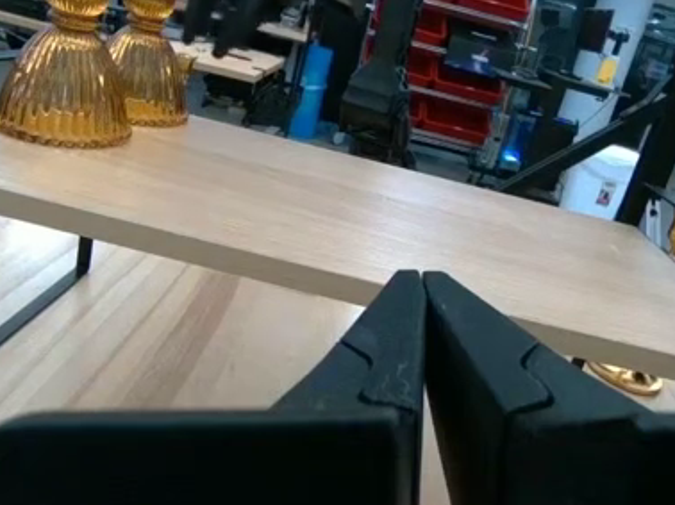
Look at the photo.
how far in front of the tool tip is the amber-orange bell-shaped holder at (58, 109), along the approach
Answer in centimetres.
Approximately 19 cm.
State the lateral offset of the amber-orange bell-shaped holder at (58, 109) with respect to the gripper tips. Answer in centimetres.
17 cm left.
